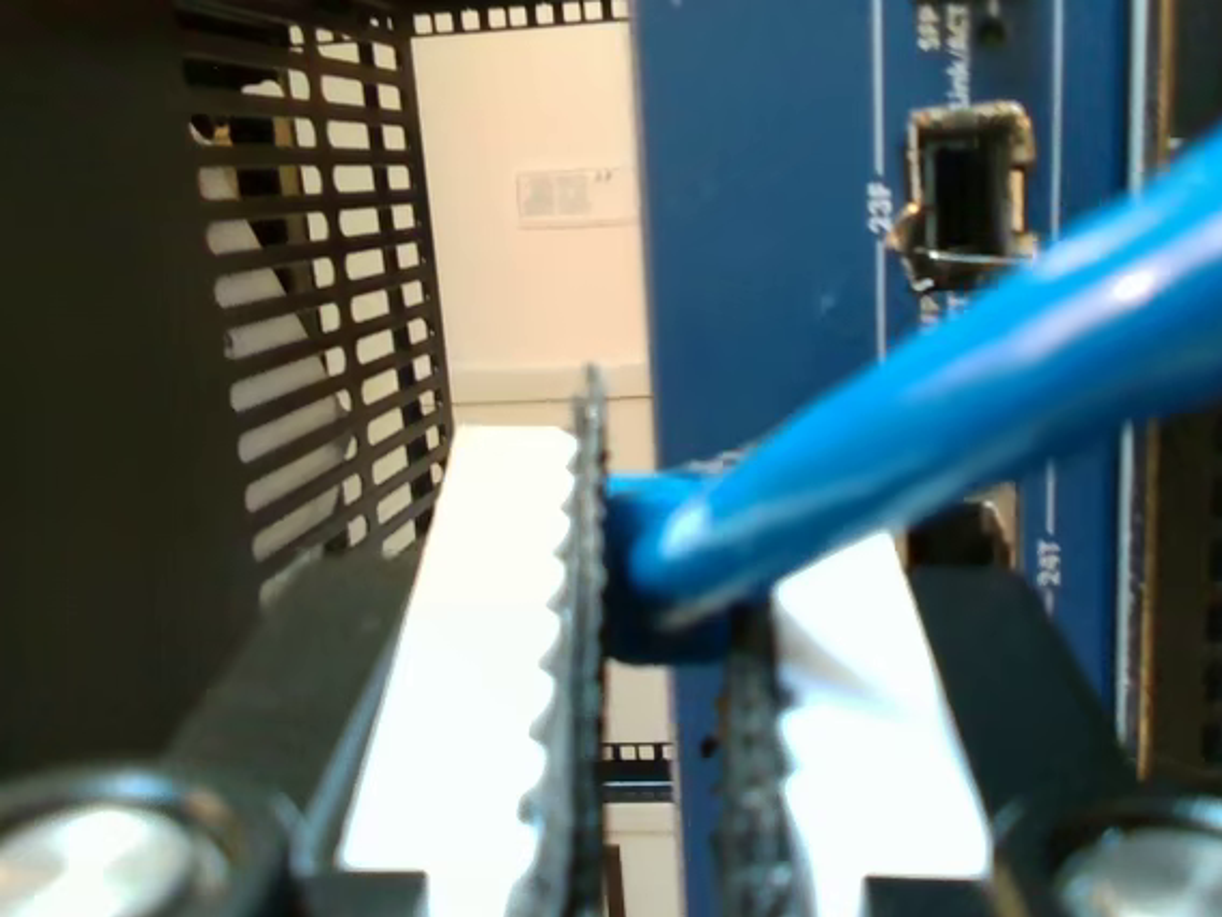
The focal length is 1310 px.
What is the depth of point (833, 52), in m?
0.12
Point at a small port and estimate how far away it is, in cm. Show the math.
Location: (958, 231)
Endpoints: (961, 109), (964, 290)
Size in the image = sqrt((964 - 961)^2 + (290 - 109)^2) = 181 px
True size: about 1.6 cm
Distance from the camera = focal length * true size / size in the image = 1310 * 1.6 / 181 = 11.6 cm
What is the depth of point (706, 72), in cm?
11.9
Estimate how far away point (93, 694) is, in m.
0.30
